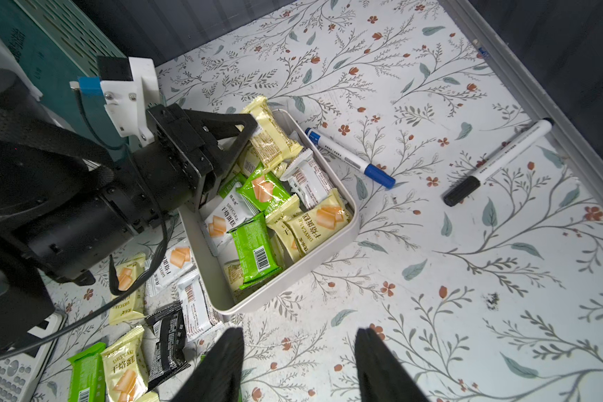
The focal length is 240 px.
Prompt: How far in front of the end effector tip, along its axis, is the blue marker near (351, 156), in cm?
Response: Approx. 24.4 centimetres.

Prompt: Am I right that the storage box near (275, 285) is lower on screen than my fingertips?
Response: No.

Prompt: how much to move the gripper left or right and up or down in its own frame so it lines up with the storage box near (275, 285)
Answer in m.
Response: Move the gripper 0.029 metres left and 0.096 metres down.

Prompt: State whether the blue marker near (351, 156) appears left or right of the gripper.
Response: Right, I think.

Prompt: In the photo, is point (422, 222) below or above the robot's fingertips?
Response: Point (422, 222) appears above the robot's fingertips in the photo.

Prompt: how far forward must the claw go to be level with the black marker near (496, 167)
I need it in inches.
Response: Approximately 7.6 inches.

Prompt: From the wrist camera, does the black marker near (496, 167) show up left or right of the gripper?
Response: I'd say right.

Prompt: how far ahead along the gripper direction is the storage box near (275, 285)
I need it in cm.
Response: Around 12.8 centimetres forward.

